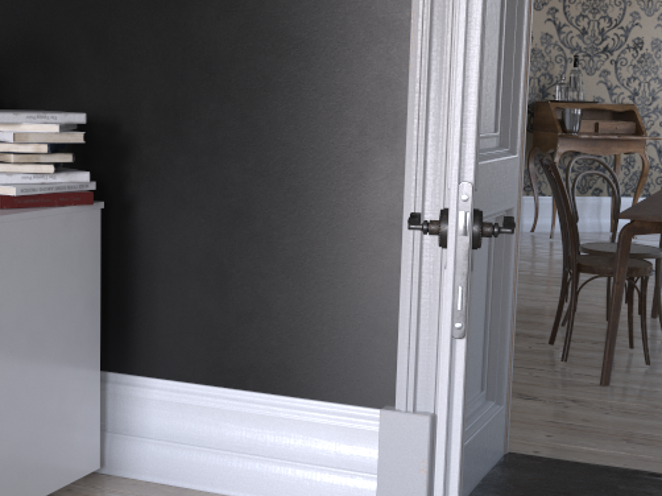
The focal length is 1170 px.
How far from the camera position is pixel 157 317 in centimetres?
366

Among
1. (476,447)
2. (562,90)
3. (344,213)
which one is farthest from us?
(562,90)

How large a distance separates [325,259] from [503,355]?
0.83m

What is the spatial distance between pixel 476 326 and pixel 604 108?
23.2 ft

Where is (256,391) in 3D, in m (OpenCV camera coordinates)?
(-0.23, 0.44, 3.56)

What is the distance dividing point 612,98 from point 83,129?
8009 millimetres

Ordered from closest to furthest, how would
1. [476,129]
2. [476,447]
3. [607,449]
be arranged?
[476,129] < [476,447] < [607,449]

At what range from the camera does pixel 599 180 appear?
1095 cm

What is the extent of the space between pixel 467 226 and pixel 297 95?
133 cm

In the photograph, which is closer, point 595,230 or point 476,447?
point 476,447

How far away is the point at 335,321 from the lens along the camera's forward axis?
3436 mm

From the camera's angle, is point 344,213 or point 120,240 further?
point 120,240

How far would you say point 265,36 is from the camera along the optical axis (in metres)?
3.42

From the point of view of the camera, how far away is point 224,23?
346cm

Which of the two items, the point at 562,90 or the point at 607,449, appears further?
the point at 562,90

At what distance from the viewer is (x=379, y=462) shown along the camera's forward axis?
11.1 feet

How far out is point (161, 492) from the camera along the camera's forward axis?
11.8 ft

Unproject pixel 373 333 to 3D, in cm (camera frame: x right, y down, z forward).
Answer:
(12, 25, 339)

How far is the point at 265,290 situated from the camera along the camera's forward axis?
3512 mm

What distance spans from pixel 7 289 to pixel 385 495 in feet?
3.99

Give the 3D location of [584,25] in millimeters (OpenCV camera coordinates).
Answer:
(2328, -2036, 10711)

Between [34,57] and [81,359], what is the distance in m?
0.98

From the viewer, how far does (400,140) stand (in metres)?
3.30
